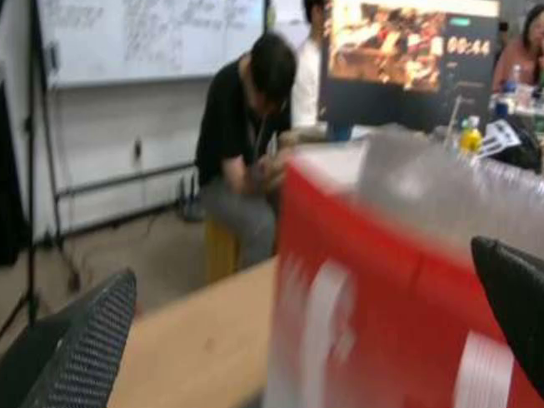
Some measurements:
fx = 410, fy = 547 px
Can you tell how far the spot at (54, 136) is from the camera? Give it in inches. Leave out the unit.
93.3

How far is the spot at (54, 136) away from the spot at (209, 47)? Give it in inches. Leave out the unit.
41.0

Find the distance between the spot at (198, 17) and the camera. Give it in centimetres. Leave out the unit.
260.9

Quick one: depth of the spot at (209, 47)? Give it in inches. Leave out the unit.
106.5

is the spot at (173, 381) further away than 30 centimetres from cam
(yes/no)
Yes

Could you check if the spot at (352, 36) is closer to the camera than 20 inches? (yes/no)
No

